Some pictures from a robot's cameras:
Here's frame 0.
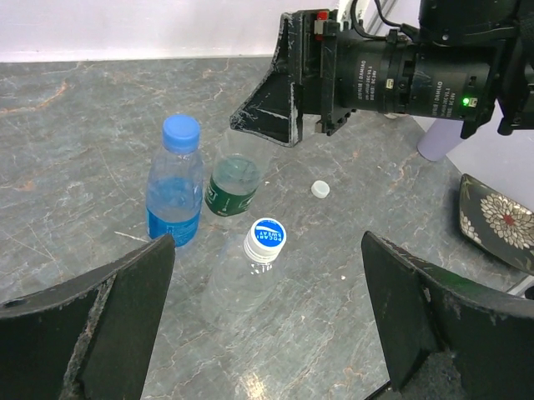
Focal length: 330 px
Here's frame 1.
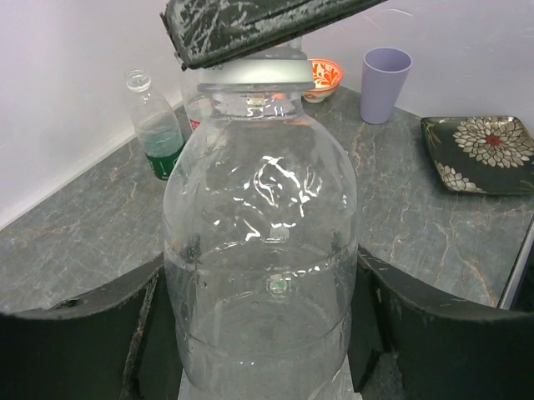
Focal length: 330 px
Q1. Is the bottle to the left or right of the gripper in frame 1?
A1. left

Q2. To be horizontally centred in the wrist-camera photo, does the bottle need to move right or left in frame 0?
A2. right

